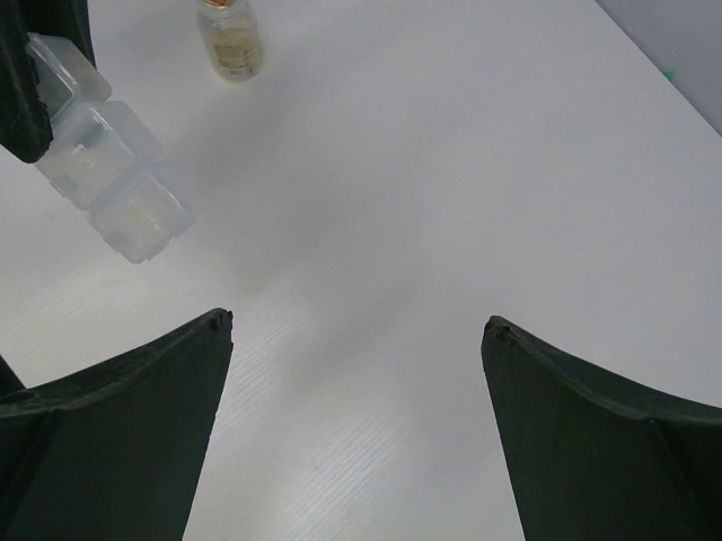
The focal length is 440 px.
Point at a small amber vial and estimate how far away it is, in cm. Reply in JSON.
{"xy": [227, 21], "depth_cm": 36.0}
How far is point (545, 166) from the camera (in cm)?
45.9
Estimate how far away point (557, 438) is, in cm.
8.9
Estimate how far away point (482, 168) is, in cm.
45.0
